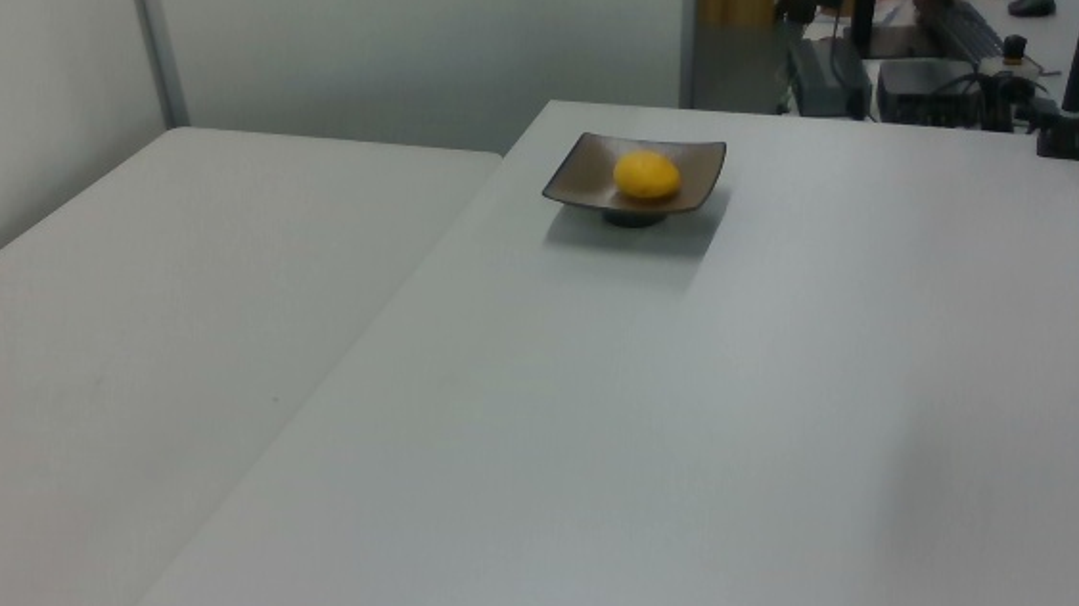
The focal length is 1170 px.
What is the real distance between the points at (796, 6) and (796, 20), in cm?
1.3
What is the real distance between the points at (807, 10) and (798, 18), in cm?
1.2
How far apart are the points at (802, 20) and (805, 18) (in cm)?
0.7
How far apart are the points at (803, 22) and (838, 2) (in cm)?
9.3
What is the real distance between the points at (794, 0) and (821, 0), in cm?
10.1
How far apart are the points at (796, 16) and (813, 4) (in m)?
0.016
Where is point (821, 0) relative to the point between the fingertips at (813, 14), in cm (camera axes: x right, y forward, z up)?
1.7, 3.4, 2.4
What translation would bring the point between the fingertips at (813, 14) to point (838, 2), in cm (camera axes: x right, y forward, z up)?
3.0, 2.7, 2.0
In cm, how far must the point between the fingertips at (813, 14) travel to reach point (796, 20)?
4.9
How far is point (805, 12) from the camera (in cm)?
97.3
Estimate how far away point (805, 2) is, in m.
0.970
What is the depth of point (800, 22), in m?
0.986
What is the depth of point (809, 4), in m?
0.974
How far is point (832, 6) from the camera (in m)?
1.055
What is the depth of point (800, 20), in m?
0.985
